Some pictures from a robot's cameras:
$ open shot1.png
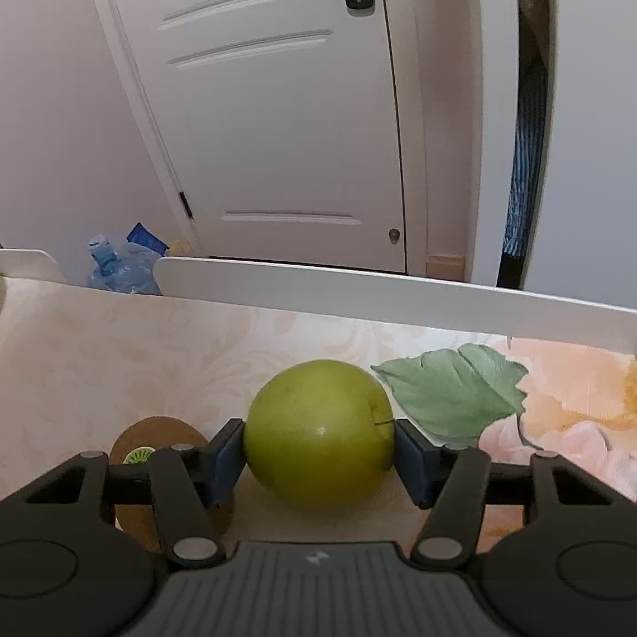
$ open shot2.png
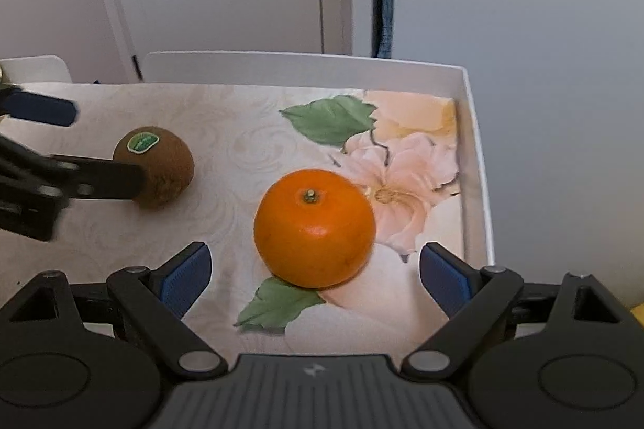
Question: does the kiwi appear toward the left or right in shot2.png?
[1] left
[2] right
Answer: [1] left

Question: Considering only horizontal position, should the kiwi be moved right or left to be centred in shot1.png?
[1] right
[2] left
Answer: [1] right

